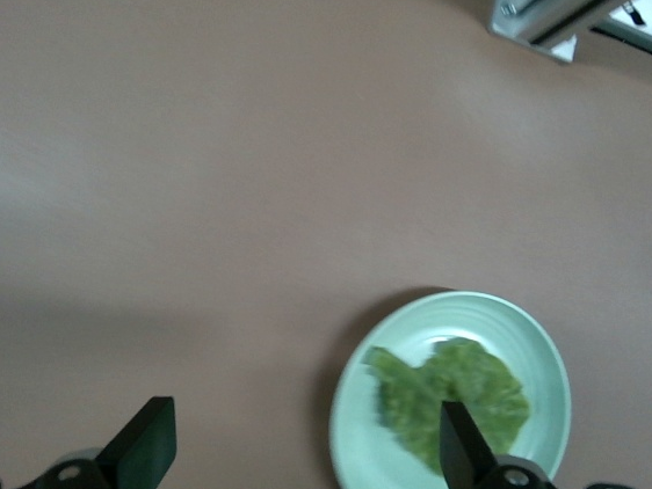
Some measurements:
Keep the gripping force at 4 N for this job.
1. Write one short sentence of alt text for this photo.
A green leaf lies on a pale green plate, with dark gripper fingers at the bottom of the view.
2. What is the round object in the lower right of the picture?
A pale green plate
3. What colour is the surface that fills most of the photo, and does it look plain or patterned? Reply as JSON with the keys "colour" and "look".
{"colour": "pinkish beige", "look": "plain"}
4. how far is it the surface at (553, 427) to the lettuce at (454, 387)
9.6 cm
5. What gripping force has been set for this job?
The gripping force is set to 4 N.
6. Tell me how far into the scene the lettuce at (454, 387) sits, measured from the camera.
34.1 cm
